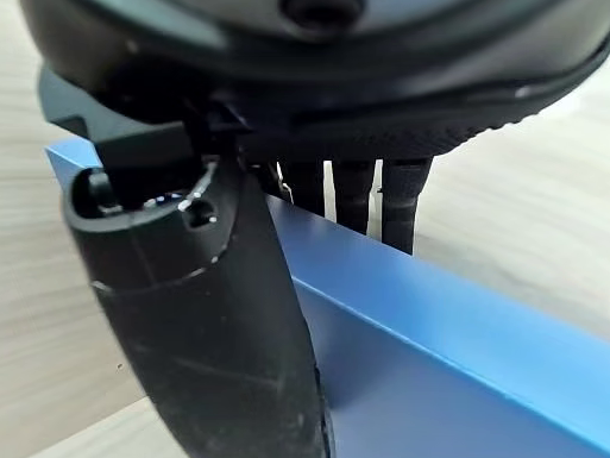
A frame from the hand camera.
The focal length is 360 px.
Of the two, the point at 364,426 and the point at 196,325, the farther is the point at 364,426.
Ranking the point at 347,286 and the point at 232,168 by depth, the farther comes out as the point at 347,286.
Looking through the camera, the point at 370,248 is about 98 mm away.
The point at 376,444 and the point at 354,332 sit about 42 mm from each other.
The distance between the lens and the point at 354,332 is 85 mm.
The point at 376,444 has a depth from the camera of 101 mm.
